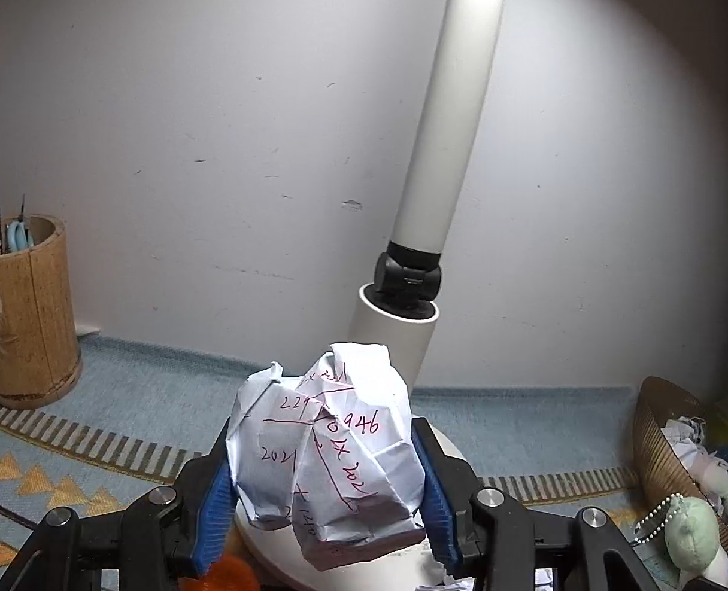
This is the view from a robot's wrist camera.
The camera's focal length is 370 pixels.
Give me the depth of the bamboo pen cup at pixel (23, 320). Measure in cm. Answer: 21.1
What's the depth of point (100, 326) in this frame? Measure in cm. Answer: 33.6
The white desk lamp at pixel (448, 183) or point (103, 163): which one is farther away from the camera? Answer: point (103, 163)
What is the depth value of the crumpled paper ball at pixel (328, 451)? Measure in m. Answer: 0.084
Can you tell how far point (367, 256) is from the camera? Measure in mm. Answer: 335
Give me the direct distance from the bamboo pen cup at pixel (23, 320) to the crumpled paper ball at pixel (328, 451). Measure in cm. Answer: 30.5
